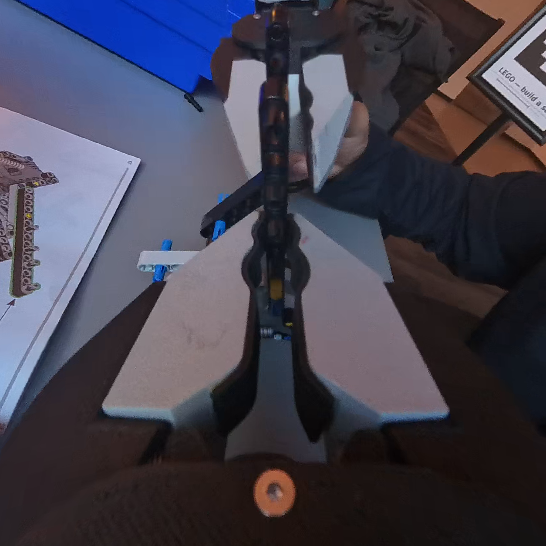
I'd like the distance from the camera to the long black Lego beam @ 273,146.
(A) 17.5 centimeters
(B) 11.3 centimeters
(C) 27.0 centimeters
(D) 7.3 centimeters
B
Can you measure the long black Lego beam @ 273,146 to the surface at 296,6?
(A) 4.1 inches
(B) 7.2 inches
B
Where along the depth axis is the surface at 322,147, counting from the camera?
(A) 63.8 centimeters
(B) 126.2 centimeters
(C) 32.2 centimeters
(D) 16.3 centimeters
D
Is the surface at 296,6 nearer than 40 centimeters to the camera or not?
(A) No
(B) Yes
B
